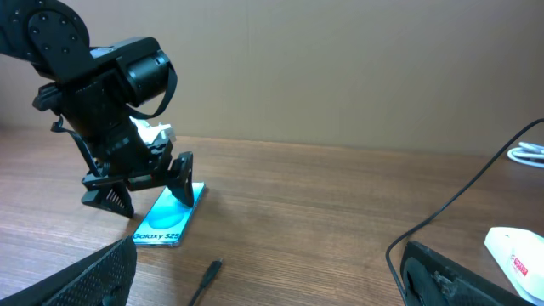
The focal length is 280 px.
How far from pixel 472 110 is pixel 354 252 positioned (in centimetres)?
39.5

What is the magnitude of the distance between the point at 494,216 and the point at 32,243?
2.095ft

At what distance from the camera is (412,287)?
8.8 cm

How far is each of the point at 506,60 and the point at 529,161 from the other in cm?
19.7

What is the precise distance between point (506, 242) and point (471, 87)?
12.60 inches

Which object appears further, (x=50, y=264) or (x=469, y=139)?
(x=469, y=139)

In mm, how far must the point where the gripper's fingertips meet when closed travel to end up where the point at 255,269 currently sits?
245

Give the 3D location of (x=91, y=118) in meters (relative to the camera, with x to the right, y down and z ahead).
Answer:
(-0.185, -0.035, 0.284)

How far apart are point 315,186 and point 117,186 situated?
0.307 meters

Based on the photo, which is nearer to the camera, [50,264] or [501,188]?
[50,264]

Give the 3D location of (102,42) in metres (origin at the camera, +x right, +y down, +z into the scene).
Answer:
(-0.393, -0.257, 0.643)

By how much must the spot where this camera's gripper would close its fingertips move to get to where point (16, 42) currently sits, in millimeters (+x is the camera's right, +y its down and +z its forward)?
(-204, -123, 126)

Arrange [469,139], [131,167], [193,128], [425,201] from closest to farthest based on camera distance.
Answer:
[131,167] → [425,201] → [469,139] → [193,128]

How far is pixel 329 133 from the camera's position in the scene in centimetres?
61.1

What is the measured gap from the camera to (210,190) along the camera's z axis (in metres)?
0.469

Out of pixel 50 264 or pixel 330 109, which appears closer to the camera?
pixel 50 264

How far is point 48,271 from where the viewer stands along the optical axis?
12.74 inches

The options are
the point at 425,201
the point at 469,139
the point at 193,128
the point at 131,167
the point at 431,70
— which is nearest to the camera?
the point at 131,167

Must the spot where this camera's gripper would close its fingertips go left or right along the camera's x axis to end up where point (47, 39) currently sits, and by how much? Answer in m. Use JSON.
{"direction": "left", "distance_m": 0.188}

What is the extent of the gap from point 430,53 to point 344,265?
0.414 metres

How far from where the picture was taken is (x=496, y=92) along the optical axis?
50.1cm

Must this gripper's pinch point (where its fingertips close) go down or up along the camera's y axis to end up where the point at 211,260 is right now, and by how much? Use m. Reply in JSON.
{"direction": "down", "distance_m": 0.096}

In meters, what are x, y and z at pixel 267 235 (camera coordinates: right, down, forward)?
(-0.003, 0.112, 0.368)

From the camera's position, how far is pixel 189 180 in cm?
38.1

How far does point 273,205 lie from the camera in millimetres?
429

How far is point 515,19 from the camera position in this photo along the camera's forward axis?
44.9cm

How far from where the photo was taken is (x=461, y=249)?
0.334 metres
